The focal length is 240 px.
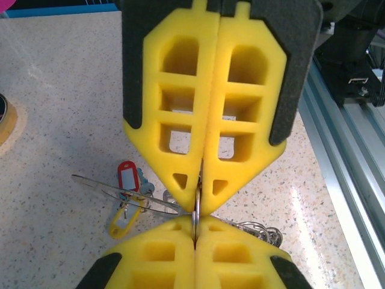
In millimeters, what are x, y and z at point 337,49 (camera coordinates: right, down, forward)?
(217, -141, 345)

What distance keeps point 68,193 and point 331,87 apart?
0.382m

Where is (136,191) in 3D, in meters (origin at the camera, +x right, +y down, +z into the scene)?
(-0.062, 0.053, 0.260)

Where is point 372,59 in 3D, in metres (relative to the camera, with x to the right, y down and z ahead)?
(0.296, -0.138, 0.380)

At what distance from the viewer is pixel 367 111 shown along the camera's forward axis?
315 millimetres

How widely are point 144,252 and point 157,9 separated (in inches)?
2.75

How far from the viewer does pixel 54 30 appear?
521mm

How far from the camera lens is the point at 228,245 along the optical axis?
72 mm

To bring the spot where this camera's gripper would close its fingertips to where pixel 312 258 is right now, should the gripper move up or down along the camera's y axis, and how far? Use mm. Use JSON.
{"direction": "down", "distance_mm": 70}

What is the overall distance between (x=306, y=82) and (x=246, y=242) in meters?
0.363

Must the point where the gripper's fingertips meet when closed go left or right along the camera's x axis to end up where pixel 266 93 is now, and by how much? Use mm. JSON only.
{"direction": "right", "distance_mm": 20}

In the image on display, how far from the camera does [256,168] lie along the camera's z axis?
75 millimetres

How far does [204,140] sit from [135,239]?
1.49 inches

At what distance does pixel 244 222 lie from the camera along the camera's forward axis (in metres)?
0.235

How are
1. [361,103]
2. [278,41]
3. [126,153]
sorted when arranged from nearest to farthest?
[278,41], [126,153], [361,103]

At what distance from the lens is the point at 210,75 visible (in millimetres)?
66

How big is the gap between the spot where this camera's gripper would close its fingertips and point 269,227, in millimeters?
163

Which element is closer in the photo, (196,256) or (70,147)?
(196,256)

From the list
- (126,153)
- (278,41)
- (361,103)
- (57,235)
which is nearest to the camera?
(278,41)

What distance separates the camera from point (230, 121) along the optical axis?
0.233 feet

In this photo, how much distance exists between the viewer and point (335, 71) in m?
0.355

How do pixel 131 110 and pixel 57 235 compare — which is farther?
pixel 57 235

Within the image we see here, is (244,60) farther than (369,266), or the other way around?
(369,266)

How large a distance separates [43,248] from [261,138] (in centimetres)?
25.8

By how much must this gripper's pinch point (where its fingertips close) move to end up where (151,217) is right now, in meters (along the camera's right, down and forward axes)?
(-0.045, 0.043, 0.153)

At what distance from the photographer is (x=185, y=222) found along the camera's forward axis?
8.5 centimetres
